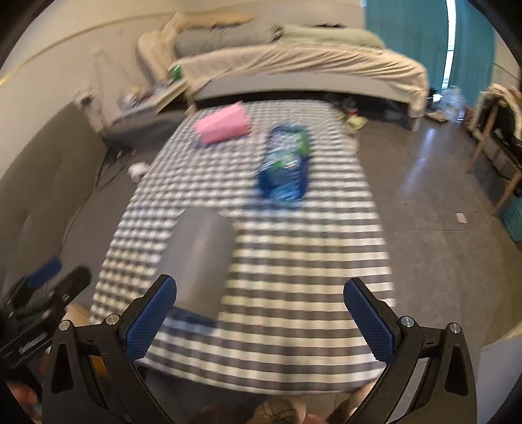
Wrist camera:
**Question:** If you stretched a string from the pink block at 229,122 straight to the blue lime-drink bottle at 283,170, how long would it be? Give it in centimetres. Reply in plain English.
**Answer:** distance from the pink block at 229,122 to the blue lime-drink bottle at 283,170 is roughly 20.0 centimetres

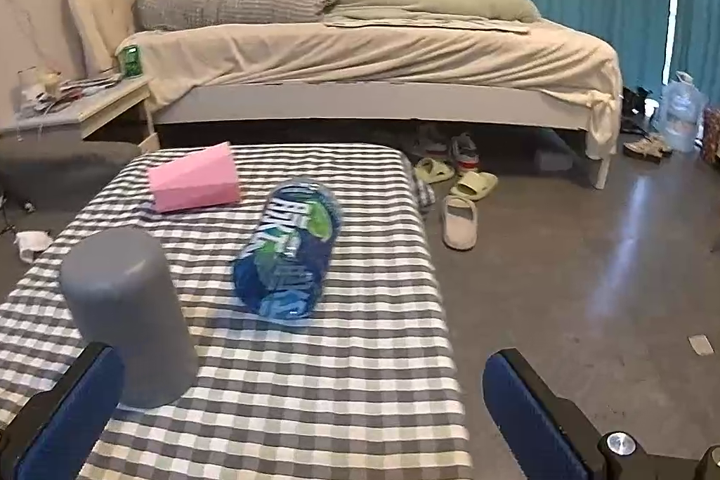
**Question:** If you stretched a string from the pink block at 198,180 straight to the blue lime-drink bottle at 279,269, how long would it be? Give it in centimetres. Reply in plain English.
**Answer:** distance from the pink block at 198,180 to the blue lime-drink bottle at 279,269 is roughly 20.0 centimetres

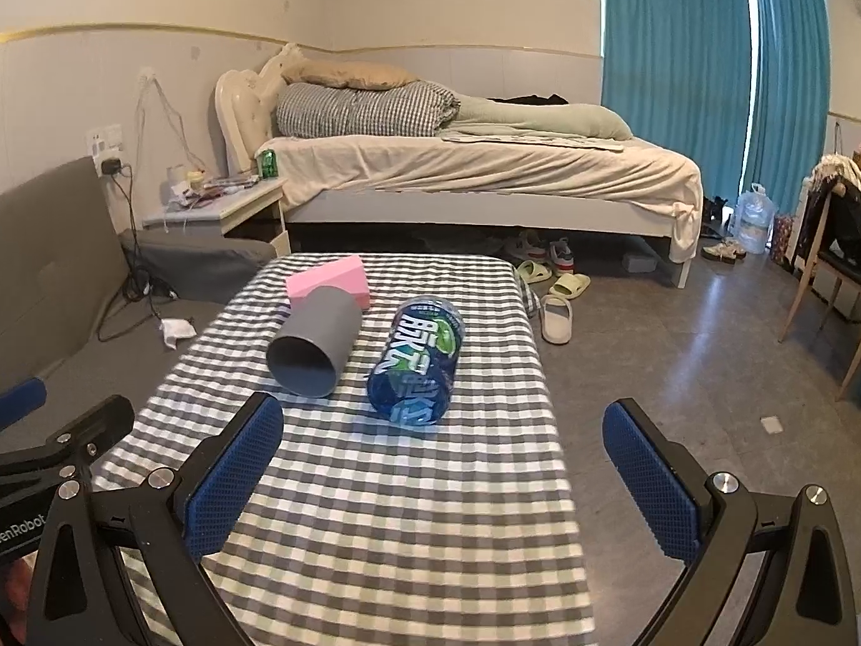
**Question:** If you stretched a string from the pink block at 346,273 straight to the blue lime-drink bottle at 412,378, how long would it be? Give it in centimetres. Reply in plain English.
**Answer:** distance from the pink block at 346,273 to the blue lime-drink bottle at 412,378 is roughly 20.5 centimetres

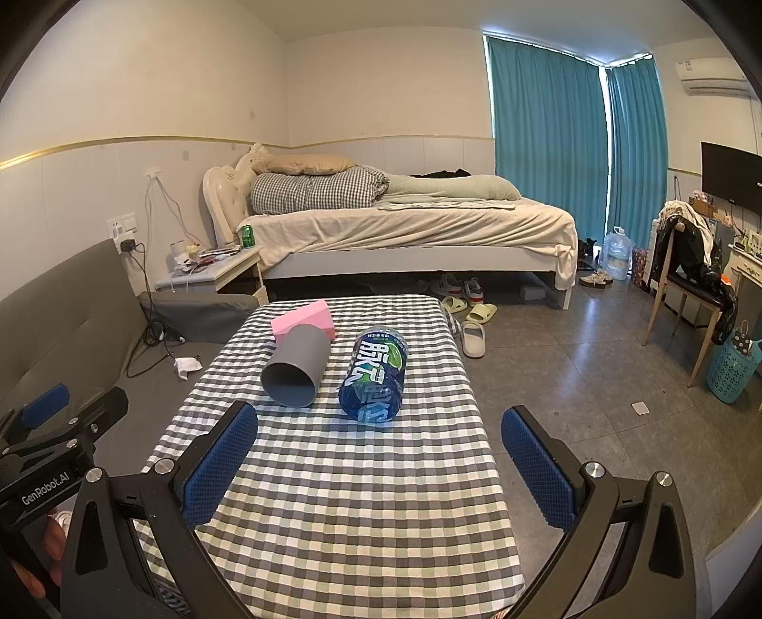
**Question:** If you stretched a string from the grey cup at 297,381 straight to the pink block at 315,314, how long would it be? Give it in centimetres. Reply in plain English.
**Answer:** distance from the grey cup at 297,381 to the pink block at 315,314 is roughly 12.3 centimetres

